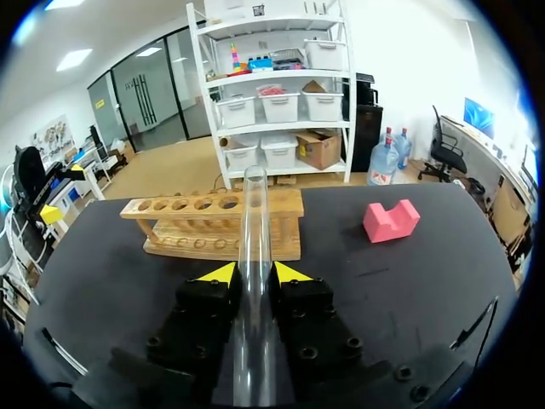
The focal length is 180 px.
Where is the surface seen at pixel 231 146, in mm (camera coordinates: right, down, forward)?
(-255, -443, 1495)

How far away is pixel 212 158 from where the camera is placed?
234.1cm

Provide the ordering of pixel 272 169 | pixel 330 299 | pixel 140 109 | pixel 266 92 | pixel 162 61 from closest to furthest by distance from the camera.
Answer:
pixel 330 299, pixel 266 92, pixel 272 169, pixel 162 61, pixel 140 109

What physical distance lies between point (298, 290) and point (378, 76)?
7.138ft

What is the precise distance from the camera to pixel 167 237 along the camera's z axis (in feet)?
0.816

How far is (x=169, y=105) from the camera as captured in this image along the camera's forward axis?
2784 mm

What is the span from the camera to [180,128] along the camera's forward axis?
10.144ft

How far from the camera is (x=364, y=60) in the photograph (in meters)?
1.197

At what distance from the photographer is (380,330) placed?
0.395ft

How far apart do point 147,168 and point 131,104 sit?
1703 mm

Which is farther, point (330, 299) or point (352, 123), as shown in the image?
point (352, 123)

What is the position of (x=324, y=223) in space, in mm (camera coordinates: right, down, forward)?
(94, 38, 257)

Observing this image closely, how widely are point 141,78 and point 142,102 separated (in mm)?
523

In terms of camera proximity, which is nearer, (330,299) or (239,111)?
(330,299)

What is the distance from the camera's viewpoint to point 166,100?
107.22 inches

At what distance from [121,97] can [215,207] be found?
170.25 inches

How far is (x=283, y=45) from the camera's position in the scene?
124.3 cm
